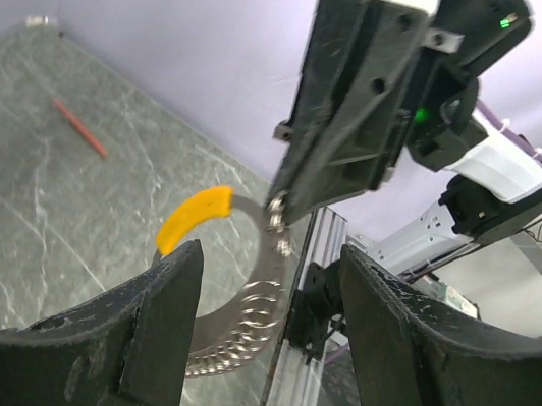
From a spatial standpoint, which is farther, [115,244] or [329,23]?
[115,244]

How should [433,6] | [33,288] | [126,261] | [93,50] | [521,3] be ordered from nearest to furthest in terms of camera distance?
[433,6], [521,3], [33,288], [126,261], [93,50]

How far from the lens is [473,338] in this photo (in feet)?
0.230

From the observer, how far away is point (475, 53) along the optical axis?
10.64 inches

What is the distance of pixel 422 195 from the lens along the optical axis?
0.903 metres

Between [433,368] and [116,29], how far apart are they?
925 millimetres

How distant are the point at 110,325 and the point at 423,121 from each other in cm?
30.0

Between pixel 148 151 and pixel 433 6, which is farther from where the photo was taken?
pixel 148 151

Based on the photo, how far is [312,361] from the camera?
0.709m

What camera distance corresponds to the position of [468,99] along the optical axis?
12.40 inches

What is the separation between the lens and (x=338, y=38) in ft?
0.662

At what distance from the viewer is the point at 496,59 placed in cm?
29.2

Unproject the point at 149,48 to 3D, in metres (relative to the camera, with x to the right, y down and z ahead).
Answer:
(-0.257, -0.327, 0.838)

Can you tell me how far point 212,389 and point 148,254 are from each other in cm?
23.0

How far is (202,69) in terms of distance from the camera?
2.756ft

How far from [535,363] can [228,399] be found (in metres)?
0.616

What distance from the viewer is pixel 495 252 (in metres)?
1.109

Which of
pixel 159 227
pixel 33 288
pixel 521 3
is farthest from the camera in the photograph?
pixel 159 227

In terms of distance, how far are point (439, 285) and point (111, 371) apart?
1121 mm

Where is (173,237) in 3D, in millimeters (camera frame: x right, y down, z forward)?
(-56, 20, 230)

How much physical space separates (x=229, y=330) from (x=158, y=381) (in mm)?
89

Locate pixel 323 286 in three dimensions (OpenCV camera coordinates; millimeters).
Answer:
(97, 155, 742)
